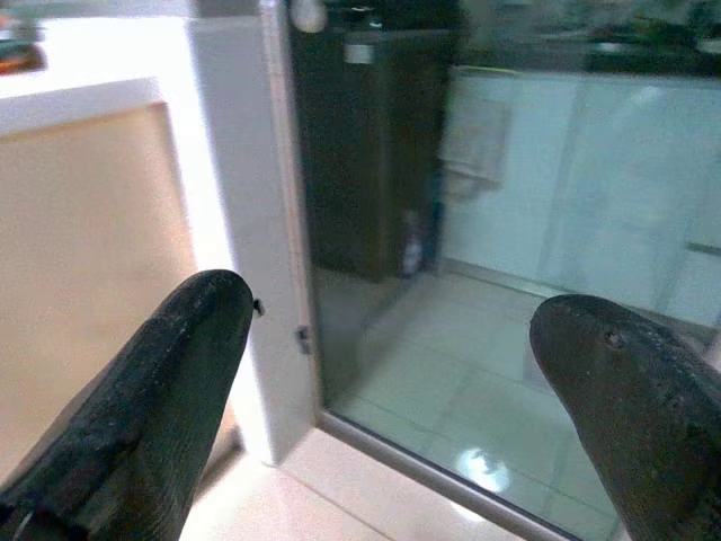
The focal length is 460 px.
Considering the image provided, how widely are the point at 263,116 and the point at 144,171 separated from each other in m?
0.18

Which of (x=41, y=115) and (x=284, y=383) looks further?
(x=284, y=383)

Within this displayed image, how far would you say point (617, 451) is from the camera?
75 mm

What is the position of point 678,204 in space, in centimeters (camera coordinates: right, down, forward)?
(64.7, -12.4, 88.8)

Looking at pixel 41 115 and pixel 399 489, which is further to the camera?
pixel 399 489

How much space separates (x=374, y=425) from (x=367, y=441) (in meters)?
0.05

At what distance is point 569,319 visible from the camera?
0.09 metres

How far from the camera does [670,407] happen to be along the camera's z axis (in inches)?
2.49

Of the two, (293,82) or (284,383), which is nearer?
(293,82)

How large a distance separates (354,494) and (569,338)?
2.919 feet

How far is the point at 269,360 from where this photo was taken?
0.81 meters

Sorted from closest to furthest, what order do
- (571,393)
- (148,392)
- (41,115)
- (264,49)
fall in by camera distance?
1. (148,392)
2. (571,393)
3. (41,115)
4. (264,49)

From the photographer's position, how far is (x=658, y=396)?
6.5 centimetres

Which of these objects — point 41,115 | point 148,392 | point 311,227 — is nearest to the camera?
point 148,392

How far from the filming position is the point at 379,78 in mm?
922

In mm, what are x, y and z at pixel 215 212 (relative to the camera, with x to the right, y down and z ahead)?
(-194, -76, 632)

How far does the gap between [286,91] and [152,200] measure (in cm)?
24.4

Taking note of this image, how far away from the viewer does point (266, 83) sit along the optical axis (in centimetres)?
63.4

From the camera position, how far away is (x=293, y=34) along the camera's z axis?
670mm

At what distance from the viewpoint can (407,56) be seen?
998 millimetres

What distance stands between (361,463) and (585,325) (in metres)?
0.92

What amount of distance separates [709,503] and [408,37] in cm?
107.1

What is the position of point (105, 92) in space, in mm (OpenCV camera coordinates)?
(-281, -196, 510)
